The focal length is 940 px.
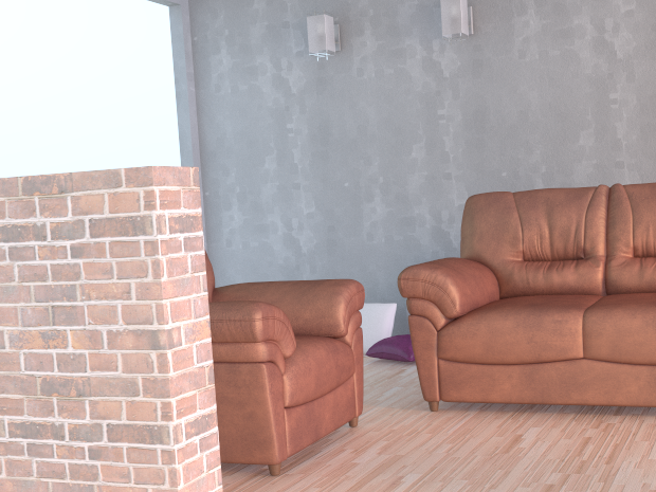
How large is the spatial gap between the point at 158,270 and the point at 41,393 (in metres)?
0.50

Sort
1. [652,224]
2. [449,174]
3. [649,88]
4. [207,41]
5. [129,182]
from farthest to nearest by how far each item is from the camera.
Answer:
1. [207,41]
2. [449,174]
3. [649,88]
4. [652,224]
5. [129,182]

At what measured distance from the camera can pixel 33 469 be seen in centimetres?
256

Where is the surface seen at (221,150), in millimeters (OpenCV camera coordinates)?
(-717, -645, 6495)

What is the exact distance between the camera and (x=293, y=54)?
621cm

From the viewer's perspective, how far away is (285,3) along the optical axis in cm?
622

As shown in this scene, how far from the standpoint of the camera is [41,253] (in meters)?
2.49

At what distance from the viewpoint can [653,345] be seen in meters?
3.65

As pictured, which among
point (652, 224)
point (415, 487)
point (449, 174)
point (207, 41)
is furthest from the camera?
point (207, 41)

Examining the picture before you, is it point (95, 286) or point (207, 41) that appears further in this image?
point (207, 41)

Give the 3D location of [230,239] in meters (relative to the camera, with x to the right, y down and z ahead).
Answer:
(-0.67, -0.04, 6.51)

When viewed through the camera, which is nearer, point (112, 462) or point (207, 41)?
point (112, 462)

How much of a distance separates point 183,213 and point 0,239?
0.51 metres

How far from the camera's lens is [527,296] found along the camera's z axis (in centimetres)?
439

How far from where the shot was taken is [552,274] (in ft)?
14.5

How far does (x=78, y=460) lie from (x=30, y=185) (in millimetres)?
724

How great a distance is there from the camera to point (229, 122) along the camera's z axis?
6.46 meters

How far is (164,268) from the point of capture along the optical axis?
2.35 m

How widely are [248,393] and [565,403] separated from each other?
141 cm

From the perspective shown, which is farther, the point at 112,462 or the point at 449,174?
the point at 449,174

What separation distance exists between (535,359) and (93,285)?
2085 millimetres

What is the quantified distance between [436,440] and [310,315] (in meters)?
0.72

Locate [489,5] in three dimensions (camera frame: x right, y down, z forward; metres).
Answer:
(0.97, -1.44, 5.63)
